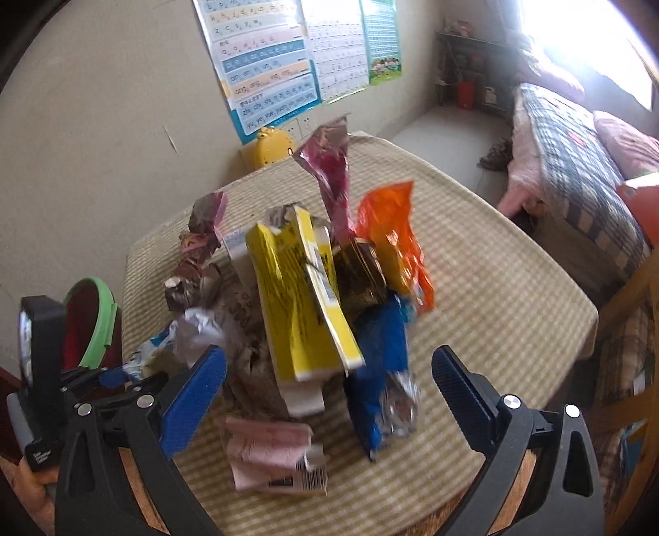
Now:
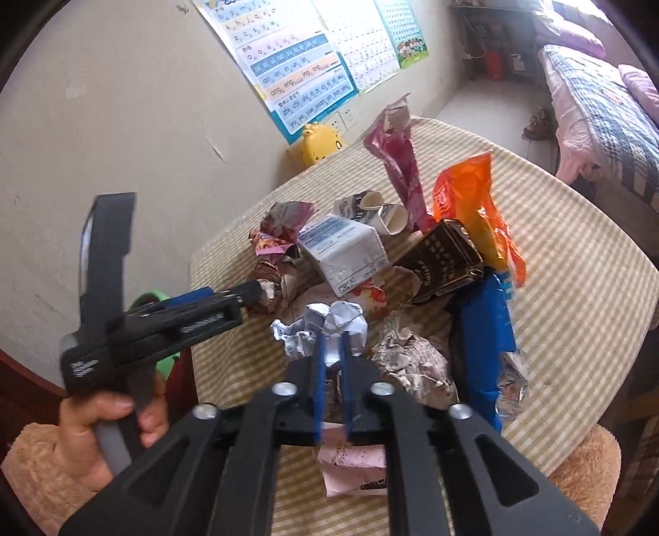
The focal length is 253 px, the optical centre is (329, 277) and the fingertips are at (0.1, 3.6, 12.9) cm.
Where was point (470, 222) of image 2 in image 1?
[381, 245]
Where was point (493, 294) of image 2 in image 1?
[391, 316]
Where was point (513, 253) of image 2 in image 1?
[423, 279]
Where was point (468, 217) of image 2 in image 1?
[380, 240]
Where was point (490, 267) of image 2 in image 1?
[393, 291]
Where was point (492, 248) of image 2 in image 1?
[397, 273]
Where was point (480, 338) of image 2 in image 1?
[375, 355]
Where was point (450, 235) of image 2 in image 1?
[358, 255]
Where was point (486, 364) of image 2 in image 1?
[372, 380]
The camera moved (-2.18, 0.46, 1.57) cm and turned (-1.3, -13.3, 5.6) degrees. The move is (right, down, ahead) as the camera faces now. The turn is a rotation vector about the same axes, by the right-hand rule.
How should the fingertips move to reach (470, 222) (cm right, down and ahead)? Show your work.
Match in image 1: (381, 245)
Lens distortion: too large to triangulate
Depth by eye ≈ 16.1 cm
Right of the camera ≈ 10.3 cm
Down from the camera ≈ -4.1 cm
Offset = (right, down, depth) − fingertips = (10.3, -4.1, 16.1) − (0.1, 3.6, 12.9) = (10.2, -7.7, 3.2) cm
Is that point where the fingertips would close? no
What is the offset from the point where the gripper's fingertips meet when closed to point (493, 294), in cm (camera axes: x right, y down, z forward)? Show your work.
Match in image 1: (391, 316)
Lens distortion: too large to triangulate
Depth by eye ≈ 14.5 cm
Right of the camera ≈ 11.1 cm
Down from the camera ≈ 1.1 cm
Offset = (right, down, depth) − fingertips = (11.1, 1.1, 14.5) − (0.1, 3.6, 12.9) = (11.0, -2.5, 1.6) cm
Is that point where the fingertips would close? no
